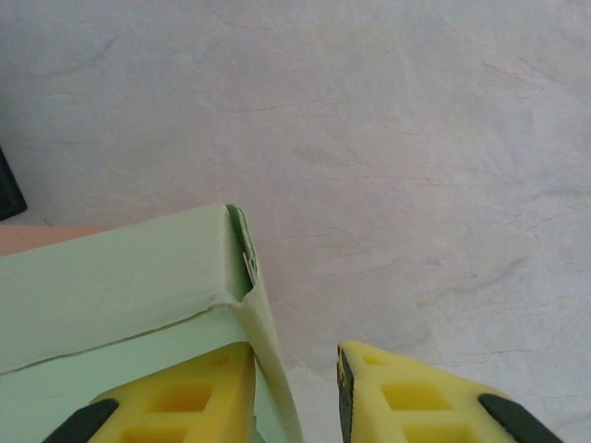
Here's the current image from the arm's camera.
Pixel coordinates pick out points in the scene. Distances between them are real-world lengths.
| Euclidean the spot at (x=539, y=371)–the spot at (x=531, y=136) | 18.3 cm. |
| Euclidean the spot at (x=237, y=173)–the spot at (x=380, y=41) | 15.4 cm. |
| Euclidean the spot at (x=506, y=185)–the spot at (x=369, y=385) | 27.1 cm. |
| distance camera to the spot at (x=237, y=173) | 26.3 cm. |
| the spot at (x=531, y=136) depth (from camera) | 28.8 cm. |
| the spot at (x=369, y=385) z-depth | 6.7 cm. |
